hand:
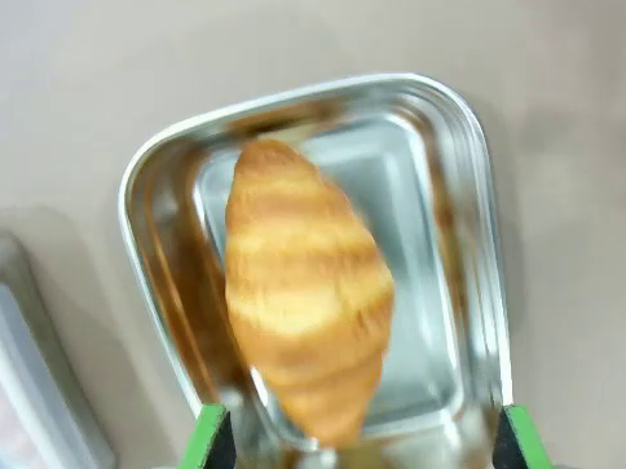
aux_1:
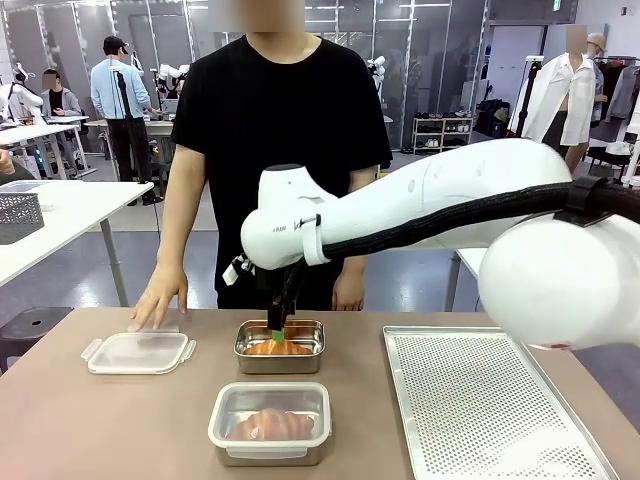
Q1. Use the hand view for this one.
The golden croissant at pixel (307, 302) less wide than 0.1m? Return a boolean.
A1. true

